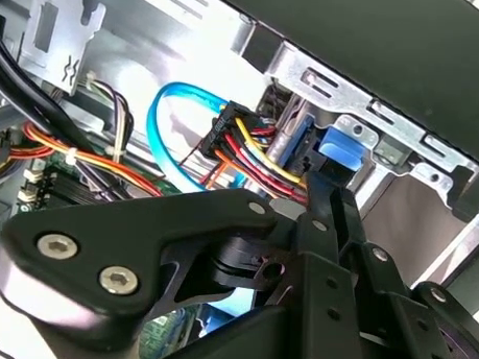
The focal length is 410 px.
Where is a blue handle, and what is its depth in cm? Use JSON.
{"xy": [341, 148], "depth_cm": 15.1}
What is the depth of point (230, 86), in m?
0.297
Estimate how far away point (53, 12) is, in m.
0.226
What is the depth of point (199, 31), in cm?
12.9
